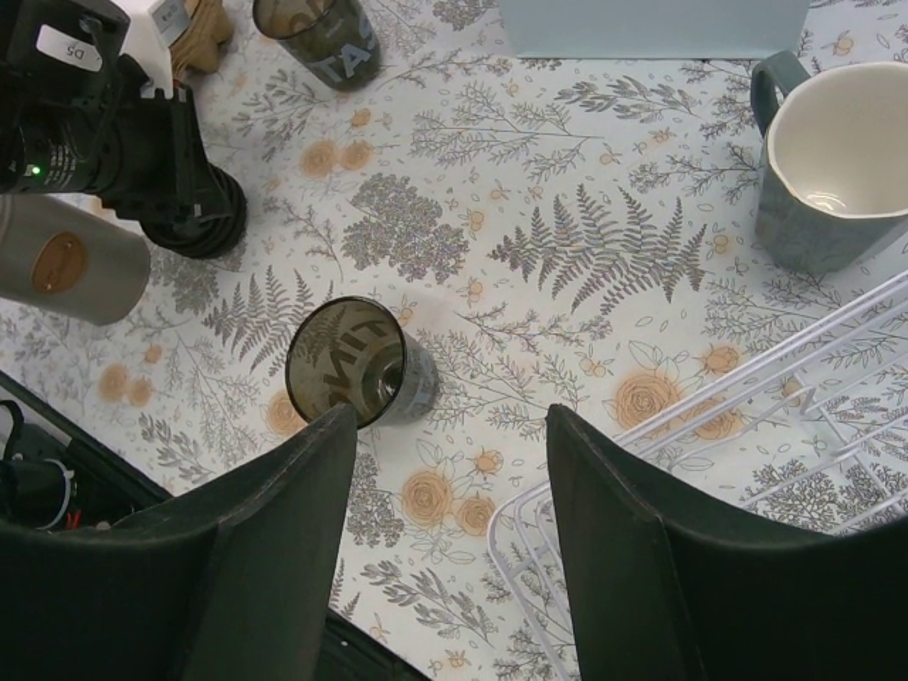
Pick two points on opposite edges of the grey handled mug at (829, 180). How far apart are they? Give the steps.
Physical size: about 11.0 cm
Edges: (829, 71), (829, 271)
Size in the image = 271 - 71 = 200 px
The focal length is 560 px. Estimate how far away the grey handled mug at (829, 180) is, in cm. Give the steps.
Depth = focal length * physical size / size in the image = 560 * 11.0 / 200 = 30.8 cm
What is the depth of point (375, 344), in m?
0.425
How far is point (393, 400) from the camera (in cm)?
33.8
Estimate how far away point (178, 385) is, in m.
0.525
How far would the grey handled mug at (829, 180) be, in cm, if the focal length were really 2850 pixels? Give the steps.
Depth = focal length * physical size / size in the image = 2850 * 11.0 / 200 = 156.8 cm
